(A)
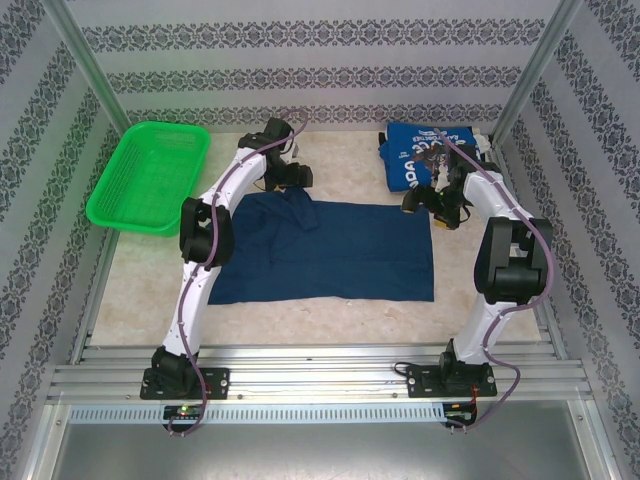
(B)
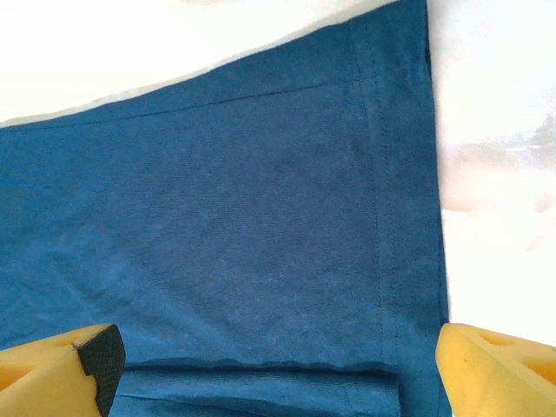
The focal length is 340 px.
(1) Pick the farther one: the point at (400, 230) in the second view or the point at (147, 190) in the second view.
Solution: the point at (147, 190) in the second view
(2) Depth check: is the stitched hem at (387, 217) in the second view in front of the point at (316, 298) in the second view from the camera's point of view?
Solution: yes
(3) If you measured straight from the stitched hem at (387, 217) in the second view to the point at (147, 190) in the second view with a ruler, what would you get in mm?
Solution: roughly 127mm
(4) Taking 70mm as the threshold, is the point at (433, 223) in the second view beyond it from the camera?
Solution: yes
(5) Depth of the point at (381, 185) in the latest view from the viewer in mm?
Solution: roughly 144mm
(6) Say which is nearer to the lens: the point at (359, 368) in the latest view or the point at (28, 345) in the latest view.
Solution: the point at (28, 345) in the latest view
